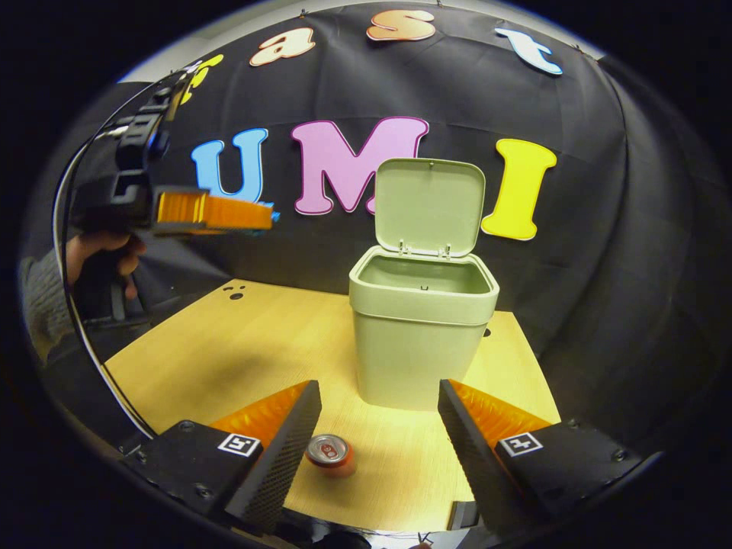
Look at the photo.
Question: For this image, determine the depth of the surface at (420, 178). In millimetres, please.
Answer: 389 millimetres or so.

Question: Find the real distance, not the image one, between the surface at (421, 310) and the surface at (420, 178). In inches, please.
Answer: I'd say 10.3 inches.

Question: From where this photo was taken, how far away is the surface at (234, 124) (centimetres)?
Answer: Approximately 52.0 centimetres.

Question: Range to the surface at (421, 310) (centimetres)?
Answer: It's roughly 28.2 centimetres from the lens.

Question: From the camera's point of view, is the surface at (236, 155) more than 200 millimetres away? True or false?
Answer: True

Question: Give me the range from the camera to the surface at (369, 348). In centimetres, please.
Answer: It's roughly 33.4 centimetres from the lens.

